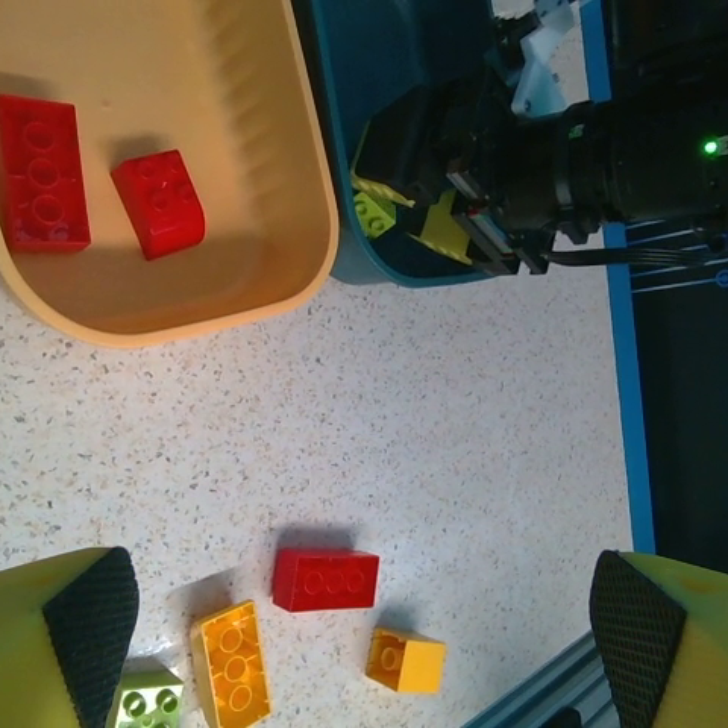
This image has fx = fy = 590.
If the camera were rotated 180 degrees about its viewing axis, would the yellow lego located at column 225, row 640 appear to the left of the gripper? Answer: no
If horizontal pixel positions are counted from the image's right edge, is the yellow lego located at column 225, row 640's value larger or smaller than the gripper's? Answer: larger
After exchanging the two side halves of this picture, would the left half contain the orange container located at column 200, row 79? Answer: no
